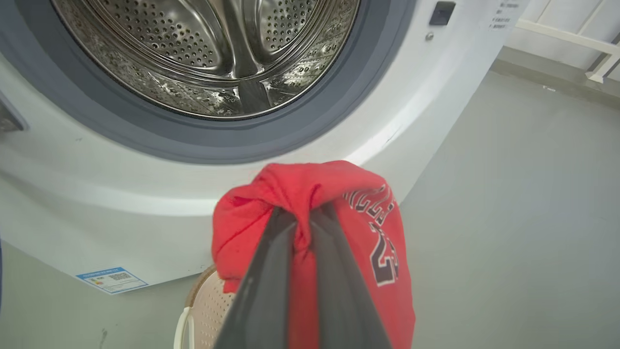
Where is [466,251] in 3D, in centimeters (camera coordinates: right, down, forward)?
(38.3, 20.3, 57.4)

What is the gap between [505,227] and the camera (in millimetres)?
621

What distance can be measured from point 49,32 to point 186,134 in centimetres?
14.3

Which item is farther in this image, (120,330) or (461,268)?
(461,268)

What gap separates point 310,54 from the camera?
58.1cm

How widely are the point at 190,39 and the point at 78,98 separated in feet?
1.334

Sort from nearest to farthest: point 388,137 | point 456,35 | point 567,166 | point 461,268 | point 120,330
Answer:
point 456,35, point 388,137, point 120,330, point 461,268, point 567,166

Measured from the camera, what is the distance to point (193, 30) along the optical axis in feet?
1.696

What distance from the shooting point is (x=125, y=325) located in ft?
1.434

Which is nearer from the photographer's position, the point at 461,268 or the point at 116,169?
the point at 116,169

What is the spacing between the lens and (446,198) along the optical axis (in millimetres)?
679

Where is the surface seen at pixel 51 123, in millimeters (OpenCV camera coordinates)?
(-237, -41, 208)

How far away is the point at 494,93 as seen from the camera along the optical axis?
1.091 meters

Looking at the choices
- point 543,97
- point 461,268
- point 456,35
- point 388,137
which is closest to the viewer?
point 456,35

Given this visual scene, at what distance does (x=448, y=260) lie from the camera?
1.834 feet

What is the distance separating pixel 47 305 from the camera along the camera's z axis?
0.443 m

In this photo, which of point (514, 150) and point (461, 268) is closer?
point (461, 268)

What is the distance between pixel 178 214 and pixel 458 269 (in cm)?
59.5

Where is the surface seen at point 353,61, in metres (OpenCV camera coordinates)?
(0.053, -0.127, 0.283)

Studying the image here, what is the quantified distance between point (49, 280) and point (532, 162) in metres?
1.376

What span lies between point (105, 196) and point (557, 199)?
1.076 meters

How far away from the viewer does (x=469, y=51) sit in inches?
10.32

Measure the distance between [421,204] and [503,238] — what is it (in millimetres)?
213
